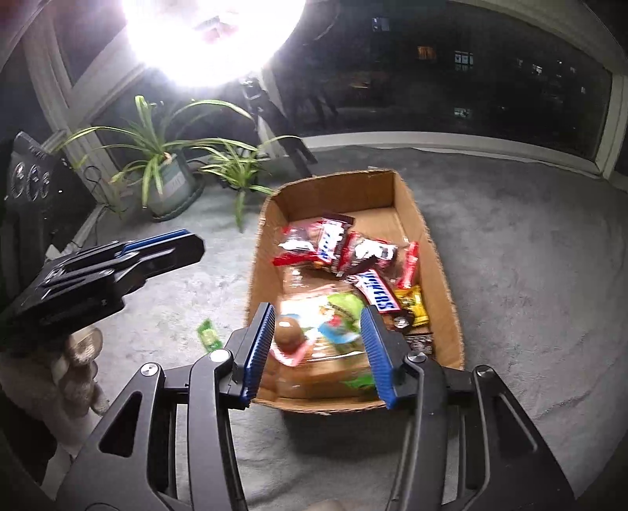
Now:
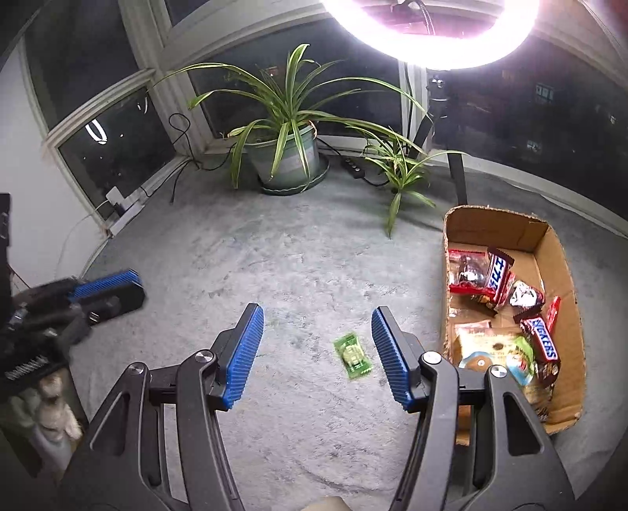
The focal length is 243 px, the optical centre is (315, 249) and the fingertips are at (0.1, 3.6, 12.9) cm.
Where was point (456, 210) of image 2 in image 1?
[282, 190]
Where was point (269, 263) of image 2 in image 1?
[156, 278]
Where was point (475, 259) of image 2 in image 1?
[308, 229]
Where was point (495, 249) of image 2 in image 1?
[331, 214]
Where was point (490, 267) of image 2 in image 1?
[321, 232]
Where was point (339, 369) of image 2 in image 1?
[201, 351]
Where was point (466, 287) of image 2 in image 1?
[289, 257]
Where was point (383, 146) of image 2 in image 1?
[218, 155]
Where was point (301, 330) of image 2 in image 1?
[176, 325]
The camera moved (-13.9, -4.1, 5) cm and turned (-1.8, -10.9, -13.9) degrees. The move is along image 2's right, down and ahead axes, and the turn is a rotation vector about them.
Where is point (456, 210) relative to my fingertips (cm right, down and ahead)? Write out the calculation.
Match in image 1: (282, 190)
Lens distortion: too large to triangulate
Depth ≈ 26.1 cm
Right of the camera ≈ 17.5 cm
Down from the camera ≈ -4.9 cm
From the fingertips = (right, down, depth) - fingertips = (17.5, -4.9, 26.1) - (0.1, 3.6, 12.9) = (17.4, -8.5, 13.2) cm
If I closed now, would that point be between the fingertips? no
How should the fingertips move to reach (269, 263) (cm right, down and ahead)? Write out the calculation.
Match in image 1: (156, 278)
Lens distortion: too large to triangulate
Depth ≈ 34.8 cm
Right of the camera ≈ -6.7 cm
Down from the camera ≈ 1.9 cm
From the fingertips = (right, down, depth) - fingertips = (-6.7, 1.9, 34.8) - (0.1, 3.6, 12.9) = (-6.8, -1.7, 21.9) cm
If I closed now, would that point be between the fingertips? no
